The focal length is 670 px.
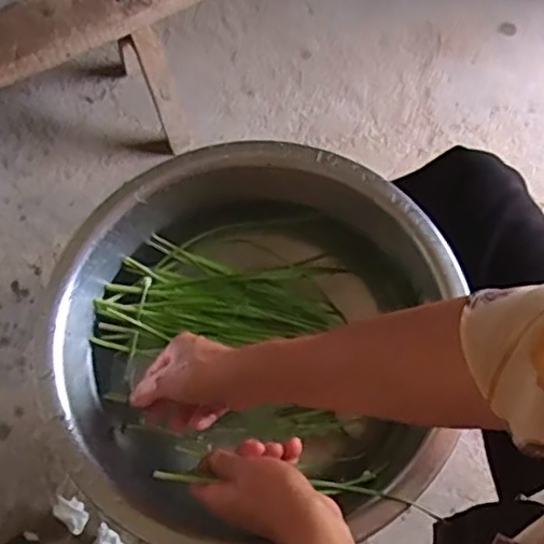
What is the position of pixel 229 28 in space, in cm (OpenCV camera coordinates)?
(-8.7, -50.6, 140.5)

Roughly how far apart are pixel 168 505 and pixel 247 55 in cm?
105.5

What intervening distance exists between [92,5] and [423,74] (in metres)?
0.69

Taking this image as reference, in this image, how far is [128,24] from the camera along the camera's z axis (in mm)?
1012

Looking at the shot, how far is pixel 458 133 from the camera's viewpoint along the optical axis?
4.410 ft

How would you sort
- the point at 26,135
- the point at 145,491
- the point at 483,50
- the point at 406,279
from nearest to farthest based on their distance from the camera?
the point at 145,491 < the point at 406,279 < the point at 26,135 < the point at 483,50

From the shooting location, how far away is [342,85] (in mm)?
1380

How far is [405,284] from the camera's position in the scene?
0.66 meters

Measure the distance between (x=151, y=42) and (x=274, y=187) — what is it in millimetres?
521

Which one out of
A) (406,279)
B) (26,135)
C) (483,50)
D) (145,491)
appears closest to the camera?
(145,491)

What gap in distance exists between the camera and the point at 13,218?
1.25 m

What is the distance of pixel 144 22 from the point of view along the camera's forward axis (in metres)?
1.02

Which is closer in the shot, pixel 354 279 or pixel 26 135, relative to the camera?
pixel 354 279

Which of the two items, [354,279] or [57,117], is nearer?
[354,279]

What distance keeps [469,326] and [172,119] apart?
0.94 meters

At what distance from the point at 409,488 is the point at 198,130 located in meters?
0.91

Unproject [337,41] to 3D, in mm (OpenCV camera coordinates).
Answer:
(135, -472, 1384)

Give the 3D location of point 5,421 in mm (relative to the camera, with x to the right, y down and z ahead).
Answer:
(-433, 244, 1083)

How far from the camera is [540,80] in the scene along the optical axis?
1.38 metres

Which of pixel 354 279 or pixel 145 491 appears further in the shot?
pixel 354 279

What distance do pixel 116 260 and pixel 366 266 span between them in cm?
25.6

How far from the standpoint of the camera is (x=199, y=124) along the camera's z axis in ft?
4.25

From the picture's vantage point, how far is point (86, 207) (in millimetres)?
1243
